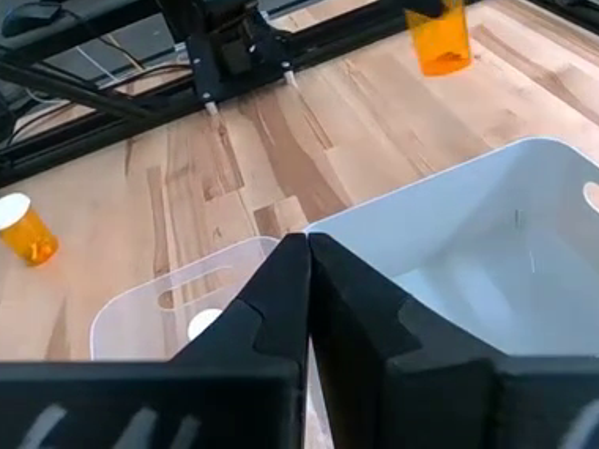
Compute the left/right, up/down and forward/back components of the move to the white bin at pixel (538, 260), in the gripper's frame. right by 182 millimetres, down by 132 millimetres, forward by 217 millimetres
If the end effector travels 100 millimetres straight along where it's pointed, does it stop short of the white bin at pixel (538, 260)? yes
